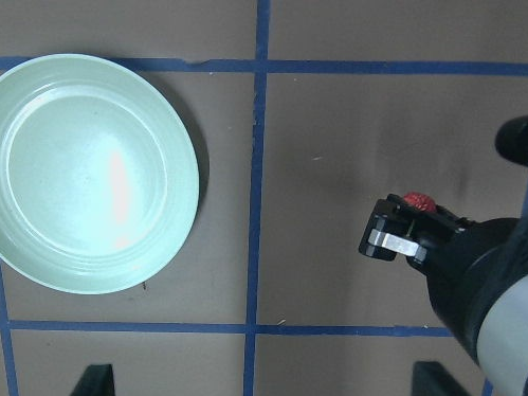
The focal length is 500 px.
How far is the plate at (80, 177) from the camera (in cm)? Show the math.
Actual span ≈ 19.5 cm
Edges: (27, 277), (130, 71)
Span in pixels = √((130 − 27)² + (277 − 71)²) = 230 px
Distance from the camera = focal length × actual span ÷ span in pixels = 500 × 19.5 ÷ 230 = 42.4 cm
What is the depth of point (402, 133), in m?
0.411
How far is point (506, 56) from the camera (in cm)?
39.1
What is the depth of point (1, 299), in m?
0.467
